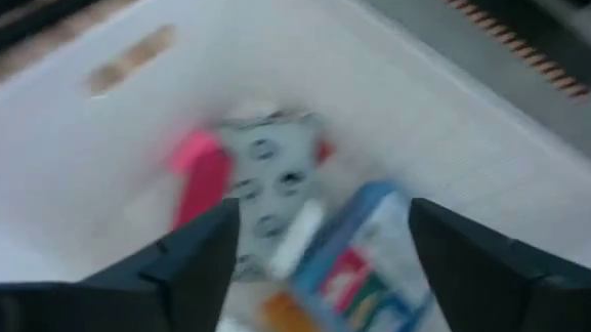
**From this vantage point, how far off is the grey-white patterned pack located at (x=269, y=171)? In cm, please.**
37.4 cm

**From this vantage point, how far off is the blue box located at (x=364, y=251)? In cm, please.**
34.4 cm

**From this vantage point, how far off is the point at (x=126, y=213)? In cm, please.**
39.5 cm

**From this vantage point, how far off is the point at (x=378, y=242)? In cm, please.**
34.8 cm

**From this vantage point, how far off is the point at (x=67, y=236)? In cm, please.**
34.1 cm

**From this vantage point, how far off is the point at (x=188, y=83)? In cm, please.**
33.7 cm

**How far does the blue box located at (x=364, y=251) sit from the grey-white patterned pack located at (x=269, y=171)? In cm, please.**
13.2 cm

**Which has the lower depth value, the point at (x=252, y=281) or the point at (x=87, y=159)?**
the point at (x=87, y=159)

